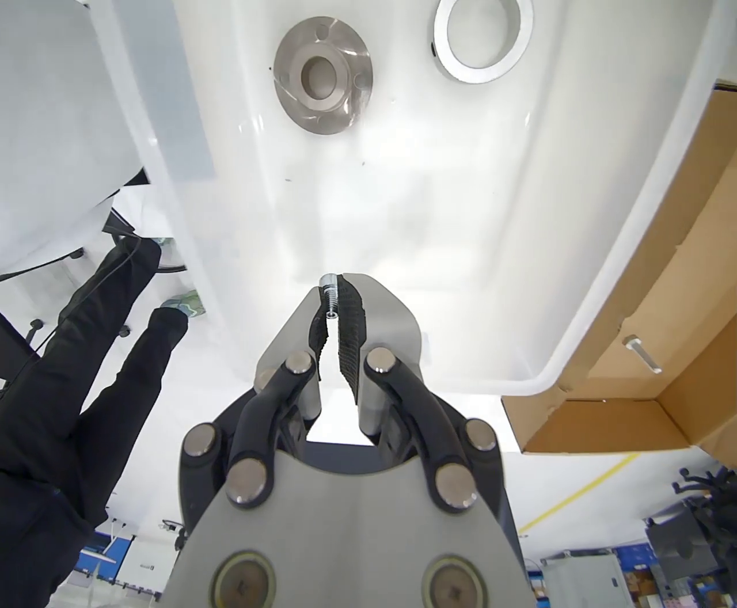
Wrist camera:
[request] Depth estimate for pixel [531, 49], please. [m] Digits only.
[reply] 0.139
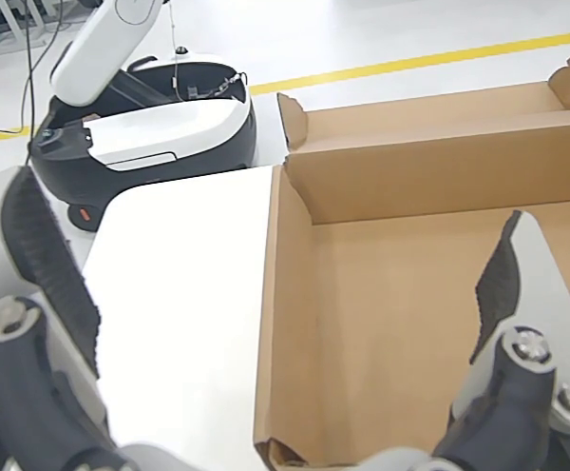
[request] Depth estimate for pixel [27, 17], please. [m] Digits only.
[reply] 2.900
